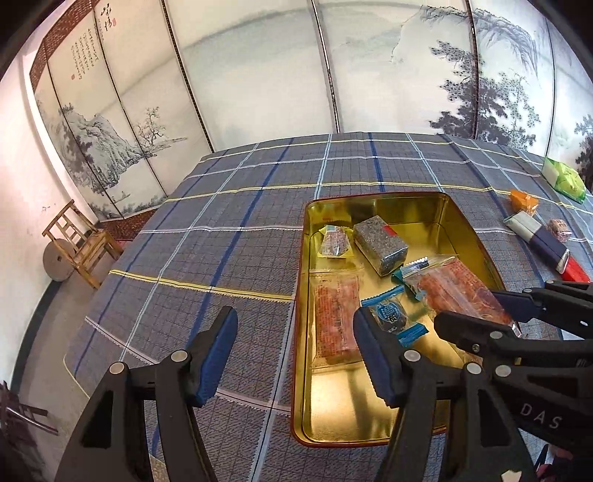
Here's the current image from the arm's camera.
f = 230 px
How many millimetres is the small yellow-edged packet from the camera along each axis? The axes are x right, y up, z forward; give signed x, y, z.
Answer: (42, 11, 236)
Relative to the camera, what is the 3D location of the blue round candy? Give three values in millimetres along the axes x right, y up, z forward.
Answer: (77, -50, 167)
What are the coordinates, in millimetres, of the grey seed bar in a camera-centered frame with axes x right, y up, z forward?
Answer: (83, 7, 212)
